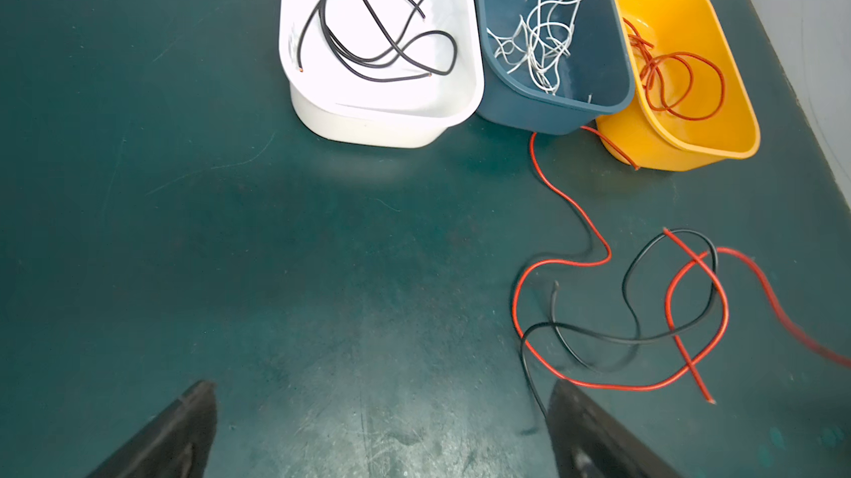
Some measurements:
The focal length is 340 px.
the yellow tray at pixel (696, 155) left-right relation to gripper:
right
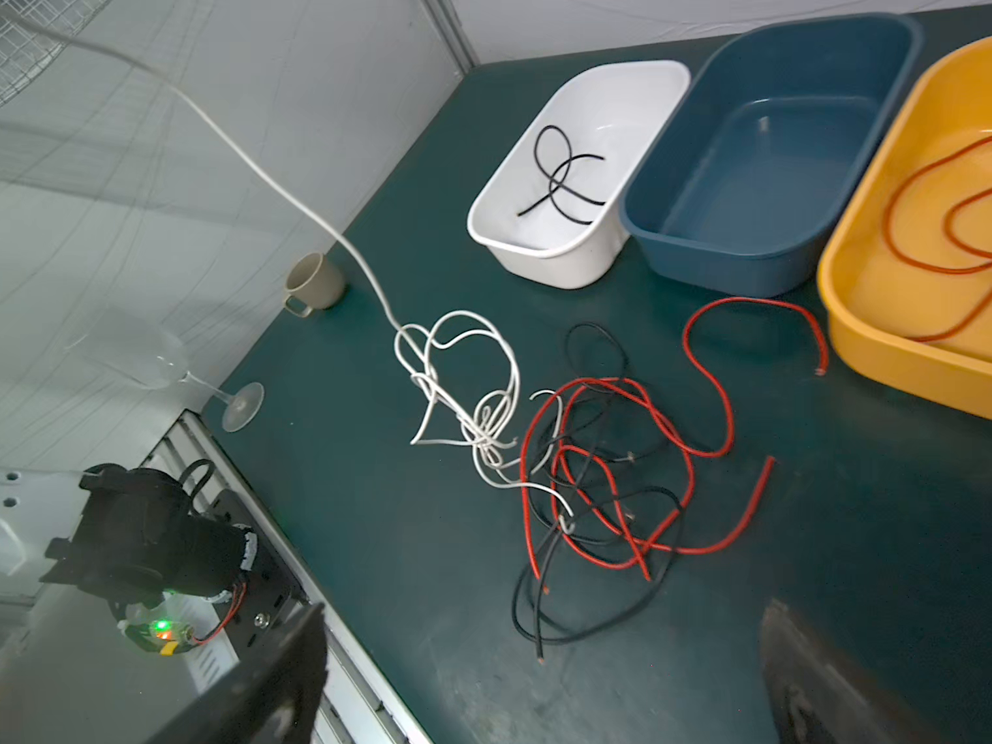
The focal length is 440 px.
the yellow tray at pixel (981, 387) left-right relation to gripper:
right
